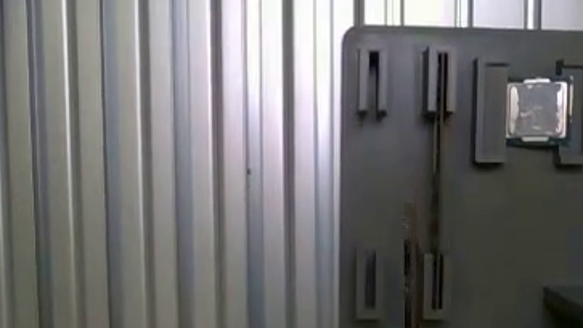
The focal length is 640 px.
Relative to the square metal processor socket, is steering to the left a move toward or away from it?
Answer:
Away from
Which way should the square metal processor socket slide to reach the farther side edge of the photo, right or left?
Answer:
Left
